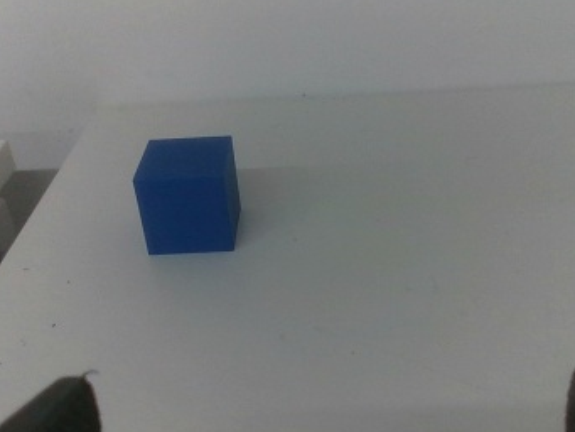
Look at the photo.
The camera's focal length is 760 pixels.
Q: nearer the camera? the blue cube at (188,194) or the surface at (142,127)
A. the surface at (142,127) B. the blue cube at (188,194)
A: B. the blue cube at (188,194)
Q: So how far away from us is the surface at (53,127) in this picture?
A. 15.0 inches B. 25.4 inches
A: B. 25.4 inches
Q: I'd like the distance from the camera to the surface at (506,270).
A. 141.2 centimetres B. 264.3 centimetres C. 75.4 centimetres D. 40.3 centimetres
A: D. 40.3 centimetres
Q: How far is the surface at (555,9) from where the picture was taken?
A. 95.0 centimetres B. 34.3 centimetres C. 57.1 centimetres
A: C. 57.1 centimetres
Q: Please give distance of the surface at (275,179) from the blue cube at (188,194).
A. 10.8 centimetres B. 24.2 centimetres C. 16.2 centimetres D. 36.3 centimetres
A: A. 10.8 centimetres
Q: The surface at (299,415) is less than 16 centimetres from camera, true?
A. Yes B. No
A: B. No
